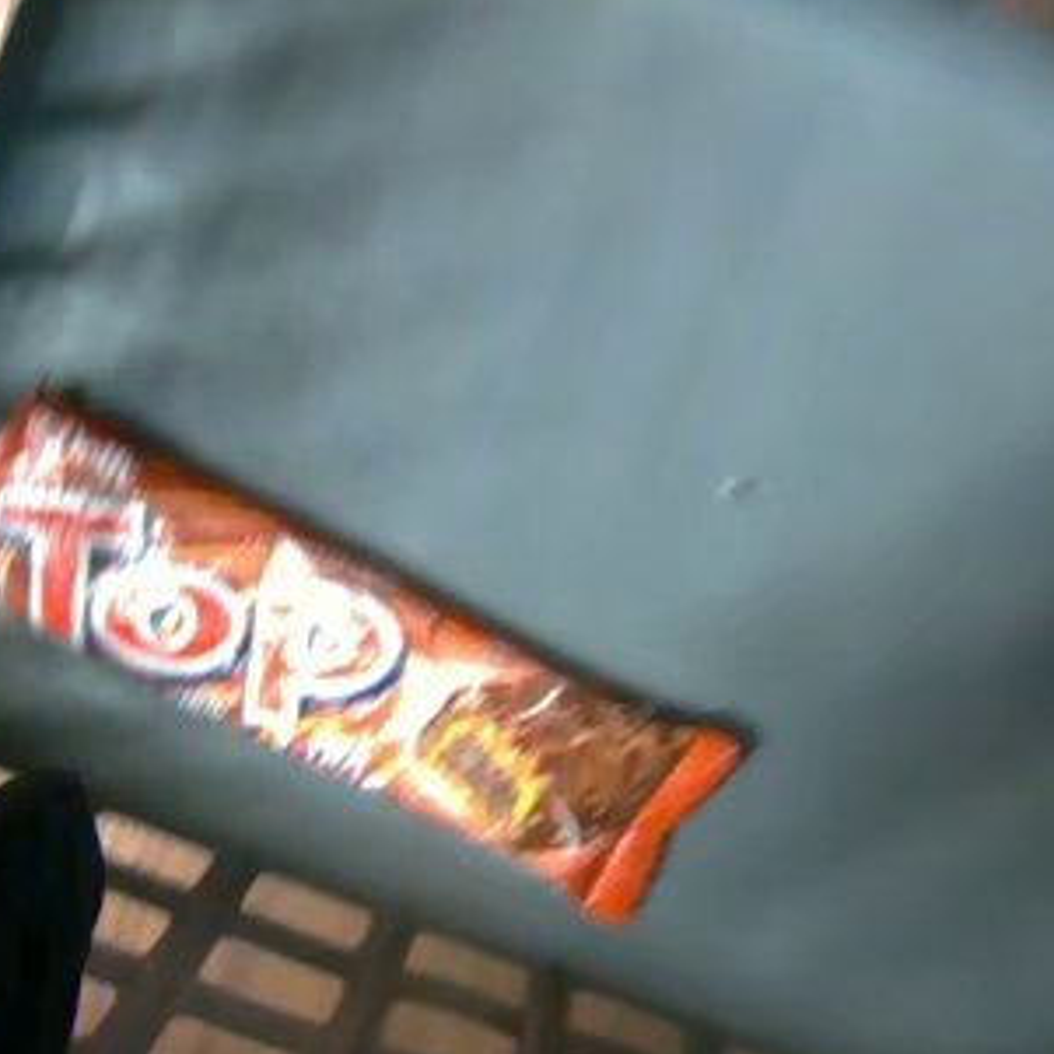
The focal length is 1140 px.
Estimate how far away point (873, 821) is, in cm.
26.2
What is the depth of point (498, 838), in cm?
24.6
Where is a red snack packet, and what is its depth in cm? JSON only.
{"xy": [127, 555], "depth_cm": 24.3}
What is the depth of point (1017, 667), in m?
0.26
